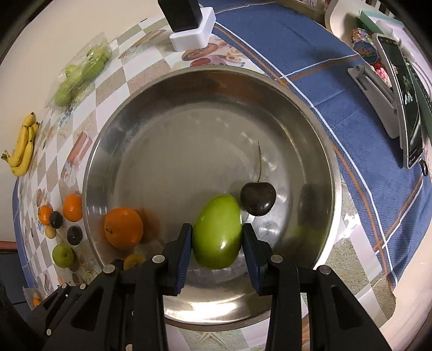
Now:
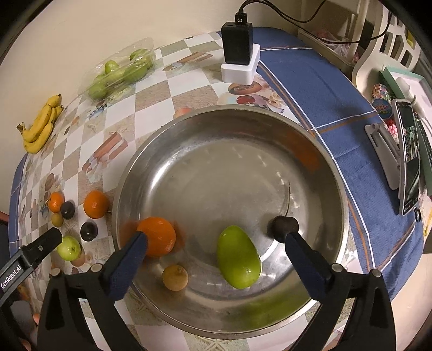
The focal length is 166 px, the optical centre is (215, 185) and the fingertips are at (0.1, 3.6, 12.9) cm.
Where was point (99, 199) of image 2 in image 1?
[75, 201]
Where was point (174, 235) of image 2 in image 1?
[141, 223]
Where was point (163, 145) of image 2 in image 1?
[116, 131]
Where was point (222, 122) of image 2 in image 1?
[171, 90]
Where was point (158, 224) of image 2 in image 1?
[122, 215]
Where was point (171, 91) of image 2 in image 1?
[127, 76]
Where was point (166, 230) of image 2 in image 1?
[131, 220]
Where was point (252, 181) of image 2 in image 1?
[216, 148]
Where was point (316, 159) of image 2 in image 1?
[285, 106]
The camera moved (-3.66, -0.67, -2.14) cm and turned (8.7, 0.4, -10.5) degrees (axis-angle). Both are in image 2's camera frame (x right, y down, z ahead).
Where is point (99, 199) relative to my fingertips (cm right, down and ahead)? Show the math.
Match in image 1: (75, 201)
Lens distortion: too large to triangulate
Depth ≈ 16.7 cm
Right of the camera ≈ -14.2 cm
Down from the camera ≈ 1.7 cm
Offset = (right, down, depth) - fingertips = (-14.2, 1.7, 16.7) - (0.1, 3.6, 12.9) = (-14.3, -1.9, 3.8) cm
Between the fingers? no
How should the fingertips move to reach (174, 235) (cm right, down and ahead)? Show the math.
Match in image 1: (141, 223)
Lens distortion: too large to triangulate
Depth ≈ 15.2 cm
Right of the camera ≈ -3.9 cm
Down from the camera ≈ 4.8 cm
Offset = (right, down, depth) - fingertips = (-3.9, 4.8, 15.2) - (0.1, 3.6, 12.9) = (-4.0, 1.2, 2.3) cm
Between the fingers? no
